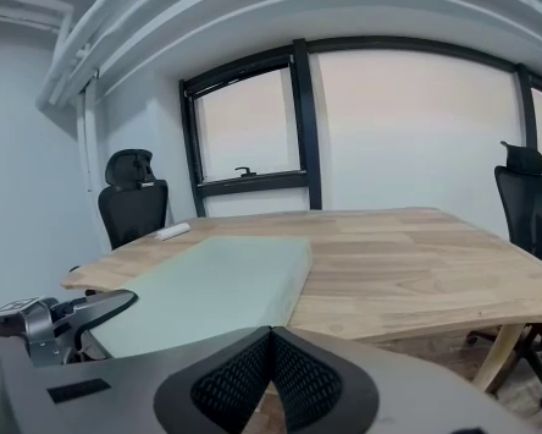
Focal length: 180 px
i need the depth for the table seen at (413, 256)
32.5 cm.
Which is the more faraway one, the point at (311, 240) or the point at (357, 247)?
The point at (311, 240).
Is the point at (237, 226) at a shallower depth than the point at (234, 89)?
Yes.
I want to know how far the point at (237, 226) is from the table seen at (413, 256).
59.7 cm.
